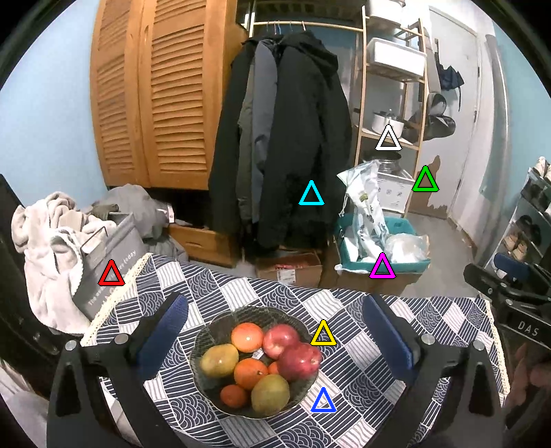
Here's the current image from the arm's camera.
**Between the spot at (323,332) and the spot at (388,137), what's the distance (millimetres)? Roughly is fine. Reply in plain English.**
They're about 786mm apart.

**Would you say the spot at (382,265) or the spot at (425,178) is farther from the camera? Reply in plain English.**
I think the spot at (425,178).

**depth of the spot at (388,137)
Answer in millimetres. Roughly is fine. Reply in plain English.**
Roughly 727mm from the viewpoint.

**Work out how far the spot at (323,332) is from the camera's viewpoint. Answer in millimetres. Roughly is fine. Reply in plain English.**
Depth: 409mm.

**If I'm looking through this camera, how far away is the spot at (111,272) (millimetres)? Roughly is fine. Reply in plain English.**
I'd say 454mm.

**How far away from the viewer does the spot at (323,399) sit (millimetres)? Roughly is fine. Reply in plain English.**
Close to 284mm.

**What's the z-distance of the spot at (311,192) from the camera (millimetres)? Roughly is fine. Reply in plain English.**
Somewhere near 736mm.

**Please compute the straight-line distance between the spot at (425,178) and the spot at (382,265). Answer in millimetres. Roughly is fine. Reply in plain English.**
Just about 1373mm.

